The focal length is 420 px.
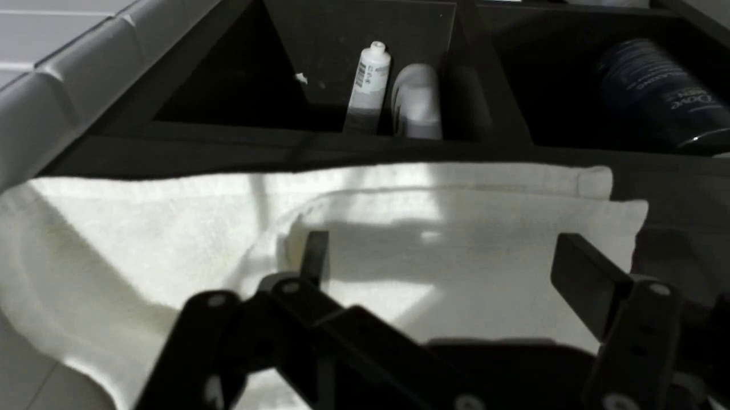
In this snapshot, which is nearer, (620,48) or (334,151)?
(334,151)

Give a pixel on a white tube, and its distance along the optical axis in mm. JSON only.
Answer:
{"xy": [370, 80], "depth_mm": 424}

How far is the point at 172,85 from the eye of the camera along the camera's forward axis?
25.3 cm

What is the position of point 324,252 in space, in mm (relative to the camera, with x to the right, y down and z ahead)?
(-14, 16, 138)

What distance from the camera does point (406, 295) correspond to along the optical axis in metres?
0.180

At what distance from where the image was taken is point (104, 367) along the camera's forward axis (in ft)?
0.612

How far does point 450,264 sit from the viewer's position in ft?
0.571

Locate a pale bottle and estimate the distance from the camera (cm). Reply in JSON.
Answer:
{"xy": [418, 102], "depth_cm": 36.1}

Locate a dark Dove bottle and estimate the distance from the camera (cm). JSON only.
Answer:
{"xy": [667, 94], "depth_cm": 31.7}

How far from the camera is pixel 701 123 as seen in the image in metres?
0.286

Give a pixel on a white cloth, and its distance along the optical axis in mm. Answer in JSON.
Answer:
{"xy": [160, 233], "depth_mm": 191}

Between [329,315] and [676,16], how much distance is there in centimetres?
45.9

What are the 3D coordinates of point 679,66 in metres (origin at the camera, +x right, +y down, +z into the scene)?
(0.255, -0.112, 0.340)

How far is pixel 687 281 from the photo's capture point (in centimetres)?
18.7

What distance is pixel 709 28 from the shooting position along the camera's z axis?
0.362 meters

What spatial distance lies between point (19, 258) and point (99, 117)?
0.084 m

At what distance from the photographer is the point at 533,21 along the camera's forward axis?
1.316ft

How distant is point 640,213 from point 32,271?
0.830 feet

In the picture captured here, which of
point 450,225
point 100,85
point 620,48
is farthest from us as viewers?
point 620,48

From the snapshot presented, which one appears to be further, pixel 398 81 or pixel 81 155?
pixel 398 81

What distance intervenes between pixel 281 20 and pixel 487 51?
213mm
